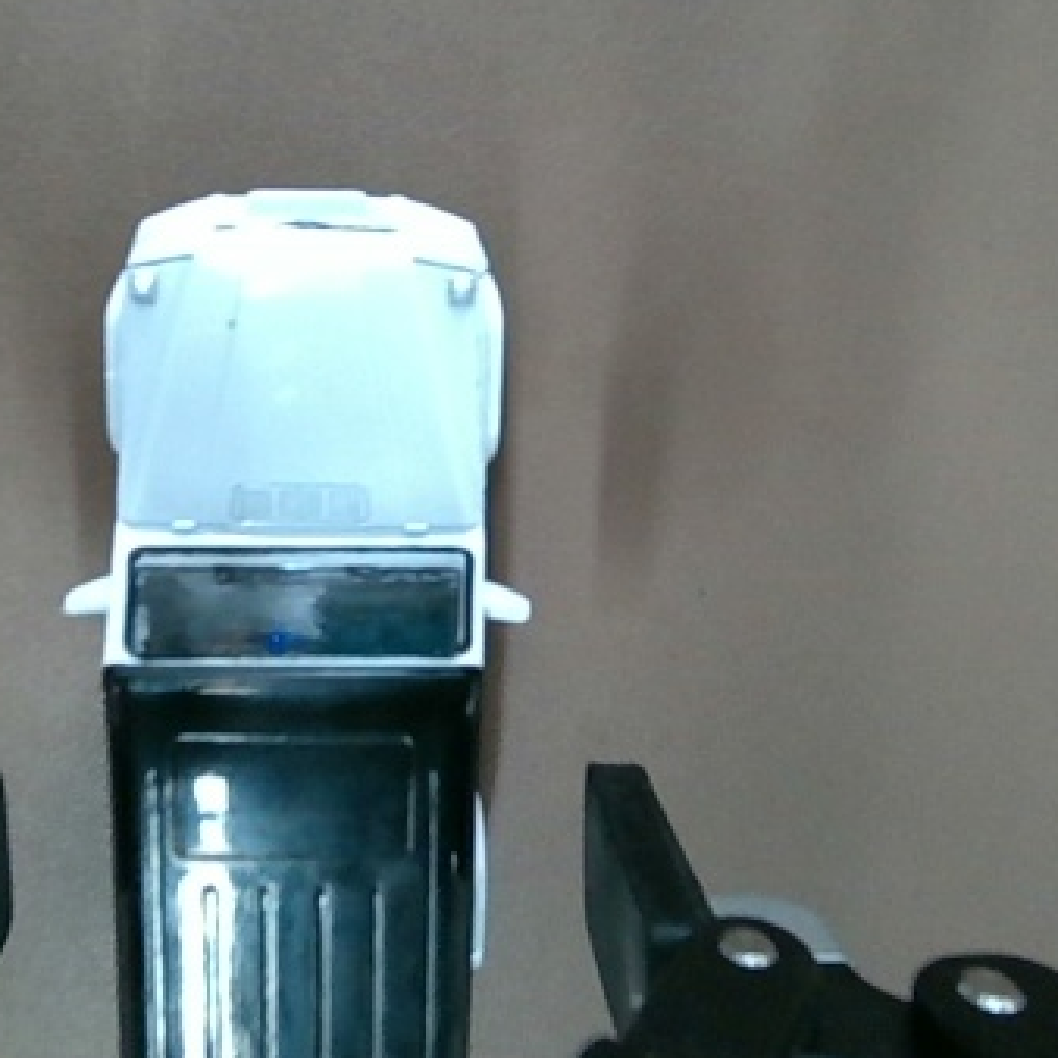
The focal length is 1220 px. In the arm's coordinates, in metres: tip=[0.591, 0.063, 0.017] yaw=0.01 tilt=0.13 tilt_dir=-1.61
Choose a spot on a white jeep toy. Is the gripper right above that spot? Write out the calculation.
White jeep toy: at (298, 627)
Where the gripper would land: (299, 813)
Error right in the image ≈ 0.002 m
Error up in the image ≈ 0.035 m
Image right, in the arm's axes = (cos(yaw), sin(yaw)) = (cos(0.01), sin(0.01)) = (1.000, 0.010)
Image up, in the arm's axes = (-sin(yaw), cos(yaw)) = (-0.010, 1.000)
Move = error right * image right + error up * image up = 0.002 * (1.000, 0.010) + 0.035 * (-0.010, 1.000) = (0.002, 0.035) m
Goal = tip + move = (0.591, 0.063) + (0.002, 0.035) = (0.593, 0.098) m
Distance to move = sqrt(0.002^2 + 0.035^2) = 0.035 m
Lined up (within 0.02 m)? 0.035 >= 0.02, so no
